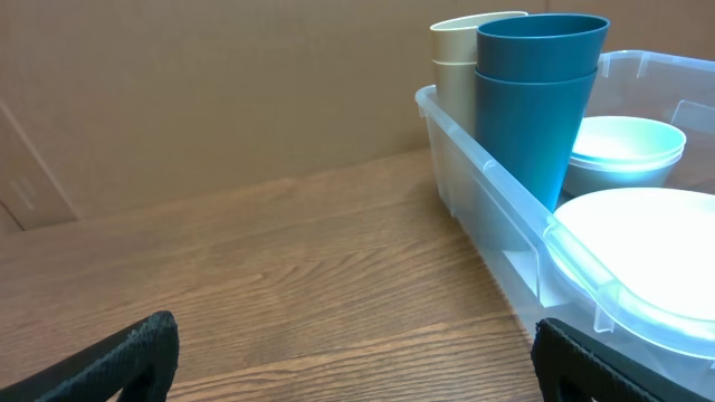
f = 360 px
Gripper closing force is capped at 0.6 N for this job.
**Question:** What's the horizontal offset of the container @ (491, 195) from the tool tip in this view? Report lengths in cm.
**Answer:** With respect to the gripper tips, the lateral displacement of the container @ (491, 195) is 9.1 centimetres to the right.

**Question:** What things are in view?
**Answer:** A clear plastic bin holding stacked cups, bowls and plates sits on a table, with two black gripper fingers in front.

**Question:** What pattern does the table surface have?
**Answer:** Wood grain

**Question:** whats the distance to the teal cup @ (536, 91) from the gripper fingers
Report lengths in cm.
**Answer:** The distance from the fingertips to the teal cup @ (536, 91) is 23.2 centimetres.

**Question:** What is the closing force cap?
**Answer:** The closing force is capped at 0.6 N.

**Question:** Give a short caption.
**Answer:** Plastic tableware in a clear bin

